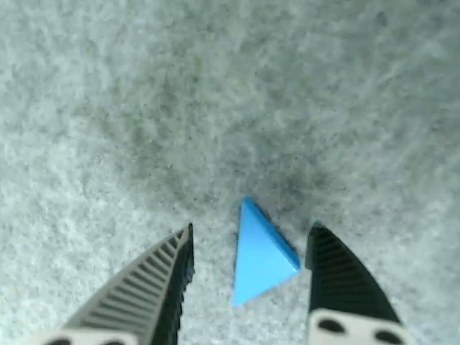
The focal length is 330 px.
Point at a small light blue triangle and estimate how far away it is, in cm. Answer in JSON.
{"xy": [260, 257], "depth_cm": 12.9}
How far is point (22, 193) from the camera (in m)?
0.145
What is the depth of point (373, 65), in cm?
10.0
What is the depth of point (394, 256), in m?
0.122
